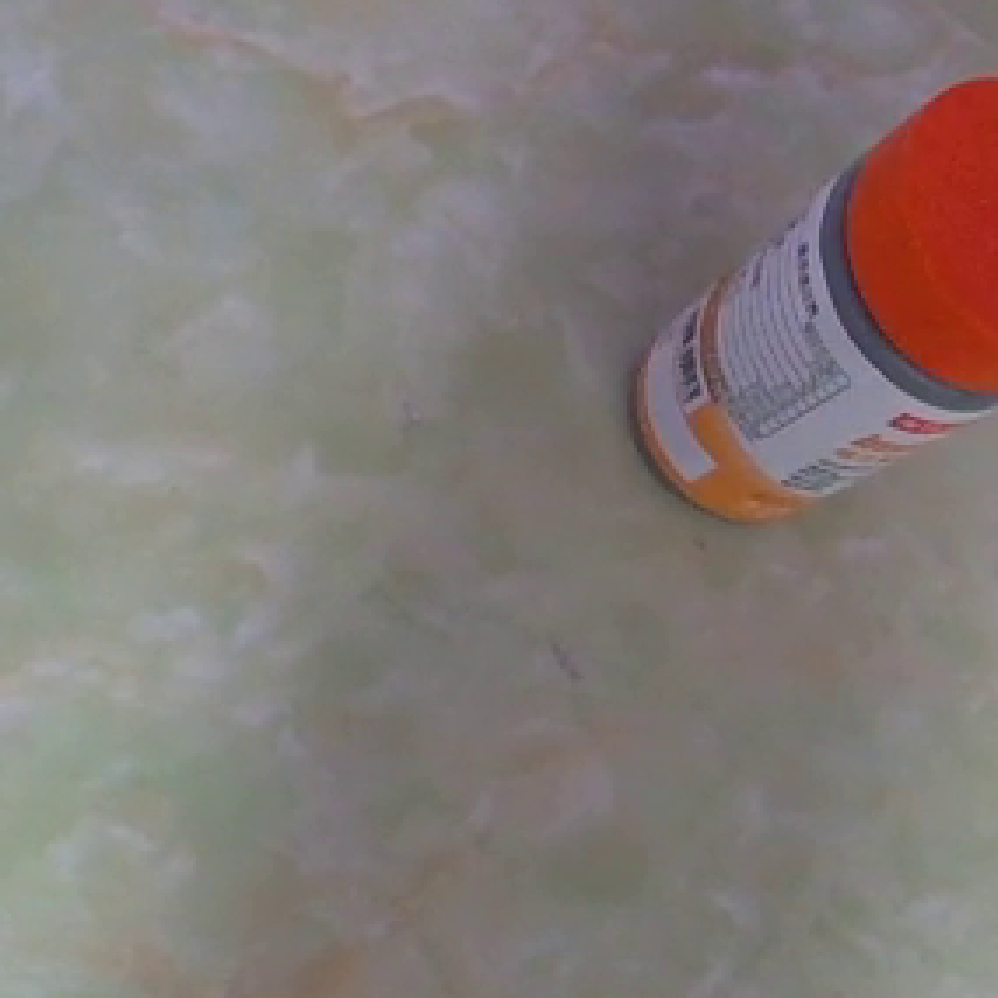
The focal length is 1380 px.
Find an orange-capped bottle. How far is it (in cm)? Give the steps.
Position in the image: (971, 260)
Edge pixels: (812, 201), (960, 422)
Size in pixels = sqrt((960 - 812)^2 + (422 - 201)^2) = 266 px
Real size ≈ 4.8 cm
Depth = focal length * real size / size in pixels = 1380 * 4.8 / 266 = 24.9 cm
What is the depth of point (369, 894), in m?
0.271
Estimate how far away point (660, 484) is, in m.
0.318
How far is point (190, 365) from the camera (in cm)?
28.1
